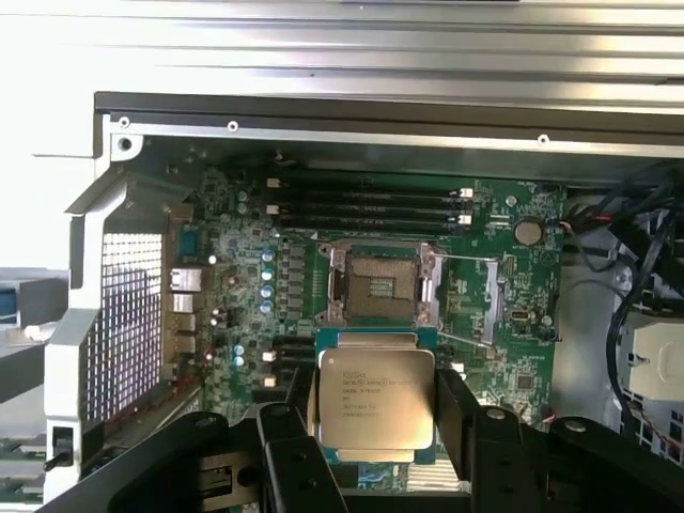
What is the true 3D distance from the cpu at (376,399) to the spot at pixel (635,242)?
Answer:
~29.4 cm
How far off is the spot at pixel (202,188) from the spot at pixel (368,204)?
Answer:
~13.6 cm
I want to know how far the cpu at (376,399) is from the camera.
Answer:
~14.0 cm
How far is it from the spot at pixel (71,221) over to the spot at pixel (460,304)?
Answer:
~27.3 cm
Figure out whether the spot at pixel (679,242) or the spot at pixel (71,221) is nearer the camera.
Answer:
the spot at pixel (71,221)
